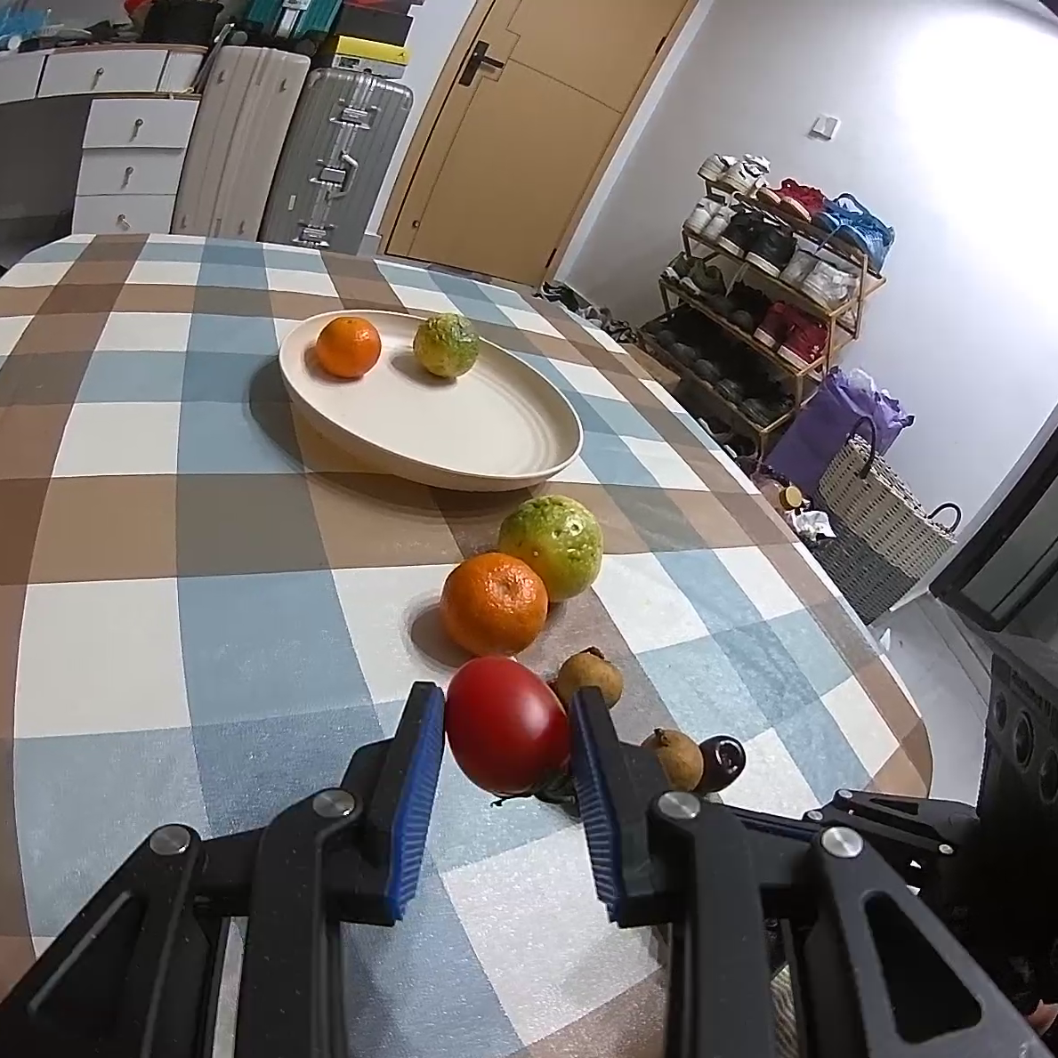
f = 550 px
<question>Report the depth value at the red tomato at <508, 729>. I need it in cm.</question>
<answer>Approximately 11.6 centimetres.</answer>
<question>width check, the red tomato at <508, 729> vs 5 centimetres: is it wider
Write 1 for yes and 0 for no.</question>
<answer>0</answer>
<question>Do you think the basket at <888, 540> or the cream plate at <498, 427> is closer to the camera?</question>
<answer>The cream plate.</answer>
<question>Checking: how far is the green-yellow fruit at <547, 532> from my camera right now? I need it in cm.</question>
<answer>Approximately 22.9 centimetres.</answer>
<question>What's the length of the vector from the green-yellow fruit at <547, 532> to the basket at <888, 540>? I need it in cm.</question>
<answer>Approximately 108.3 centimetres.</answer>
